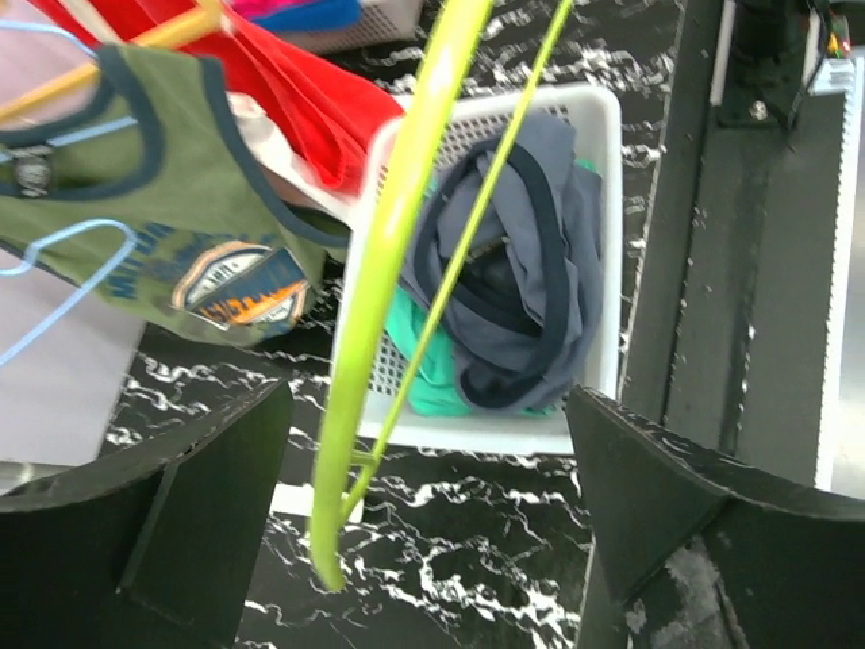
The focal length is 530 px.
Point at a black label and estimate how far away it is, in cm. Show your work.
Pixel: (31, 161)
Opposite edges: (30, 147), (36, 196)
Apparent size = sqrt((36 - 30)^2 + (196 - 147)^2) = 49 px
Physical size ≈ 3.8 cm
Distance from the camera = focal length * physical size / apparent size = 530 * 3.8 / 49 = 41.1 cm
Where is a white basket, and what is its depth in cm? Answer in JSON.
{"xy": [589, 107], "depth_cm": 50.0}
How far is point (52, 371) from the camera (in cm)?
70.3
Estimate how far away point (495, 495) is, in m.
0.53
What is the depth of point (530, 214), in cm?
41.3
